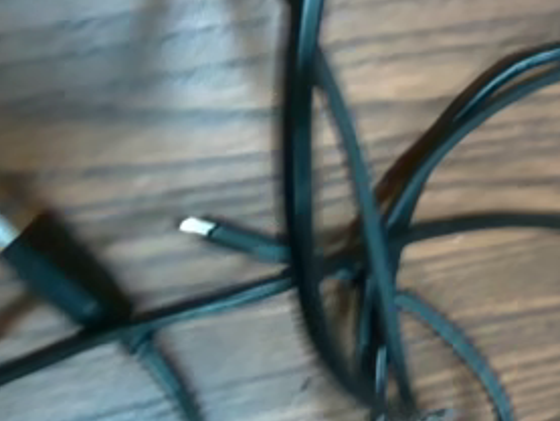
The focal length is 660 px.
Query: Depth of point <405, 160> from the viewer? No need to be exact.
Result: 17 centimeters
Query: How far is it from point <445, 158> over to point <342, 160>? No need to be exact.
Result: 3 centimeters
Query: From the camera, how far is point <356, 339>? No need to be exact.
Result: 17 centimeters
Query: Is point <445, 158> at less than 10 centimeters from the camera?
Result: No
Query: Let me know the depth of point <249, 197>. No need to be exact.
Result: 16 centimeters
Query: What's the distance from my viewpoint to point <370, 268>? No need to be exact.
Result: 17 centimeters
